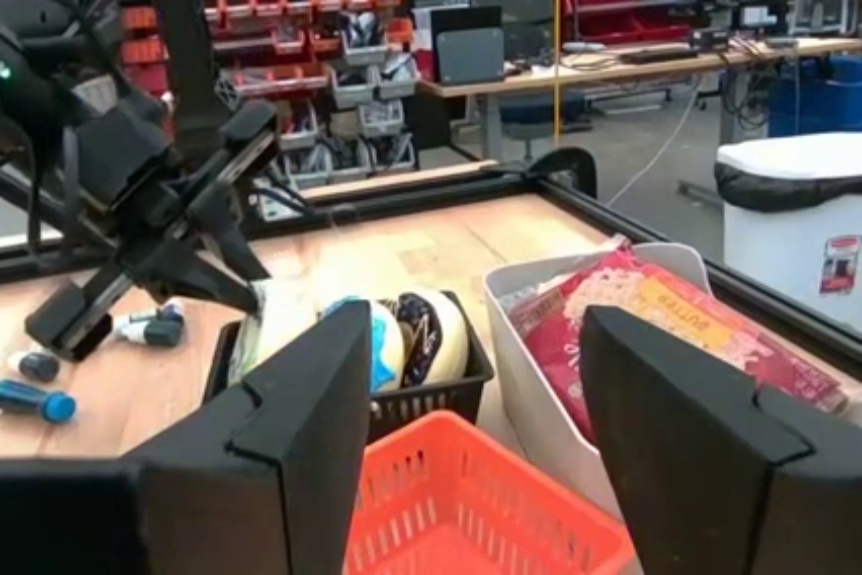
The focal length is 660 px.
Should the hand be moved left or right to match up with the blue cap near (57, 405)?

Looks like left.

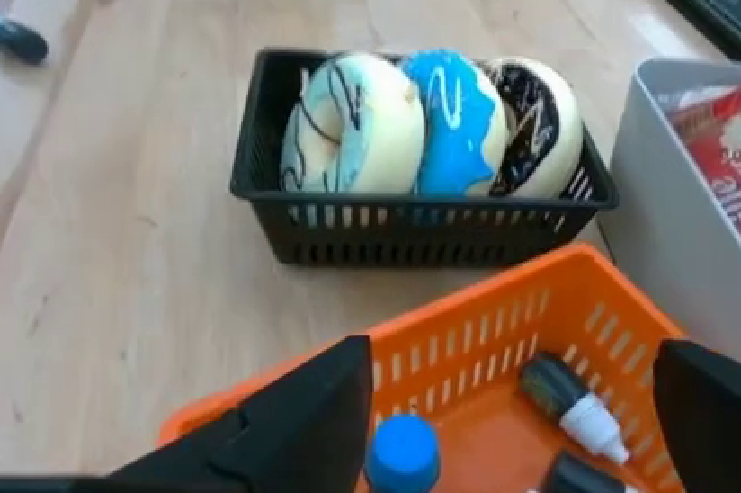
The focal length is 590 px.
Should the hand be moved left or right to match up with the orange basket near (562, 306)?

Looks like right.

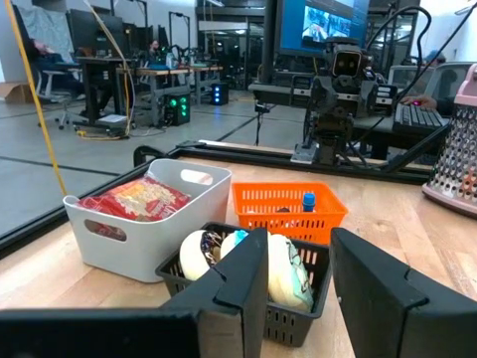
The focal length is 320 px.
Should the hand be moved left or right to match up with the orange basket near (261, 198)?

Looks like left.

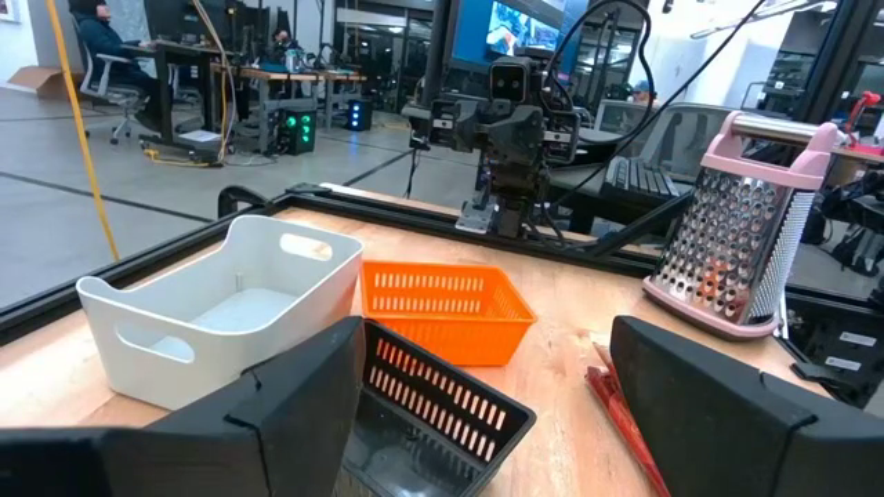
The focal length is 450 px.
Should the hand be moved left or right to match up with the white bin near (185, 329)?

Looks like left.

